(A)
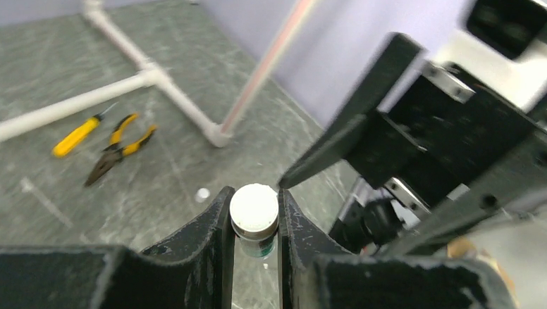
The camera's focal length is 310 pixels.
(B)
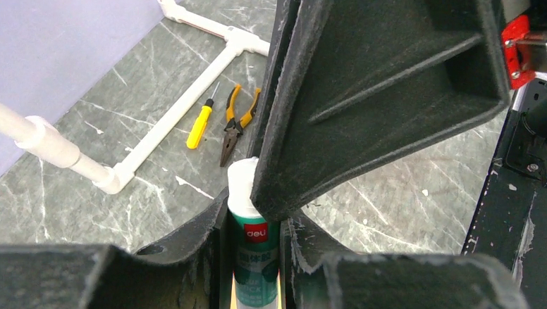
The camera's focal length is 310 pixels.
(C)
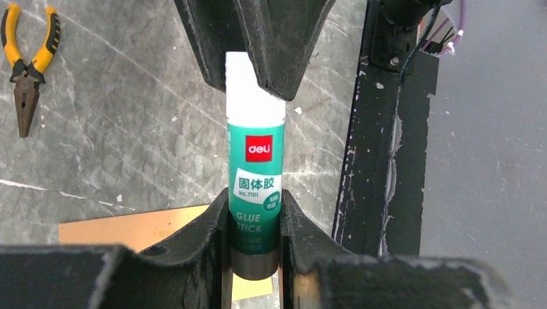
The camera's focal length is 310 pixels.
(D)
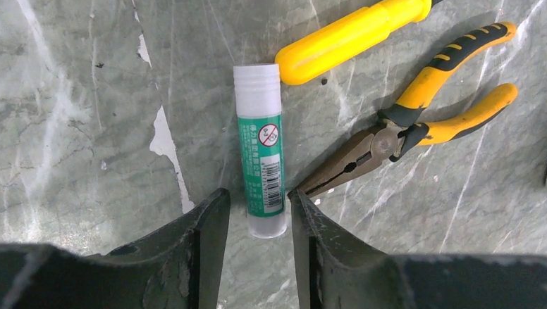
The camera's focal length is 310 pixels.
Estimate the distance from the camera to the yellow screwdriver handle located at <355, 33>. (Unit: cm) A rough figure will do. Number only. 14
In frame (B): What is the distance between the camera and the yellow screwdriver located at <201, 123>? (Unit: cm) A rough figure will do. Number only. 53
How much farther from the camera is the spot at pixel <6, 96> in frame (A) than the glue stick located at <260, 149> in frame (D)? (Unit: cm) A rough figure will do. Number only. 34
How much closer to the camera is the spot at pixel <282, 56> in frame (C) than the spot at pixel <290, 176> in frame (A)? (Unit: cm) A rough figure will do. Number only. 10
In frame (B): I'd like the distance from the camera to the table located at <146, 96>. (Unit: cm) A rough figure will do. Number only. 58
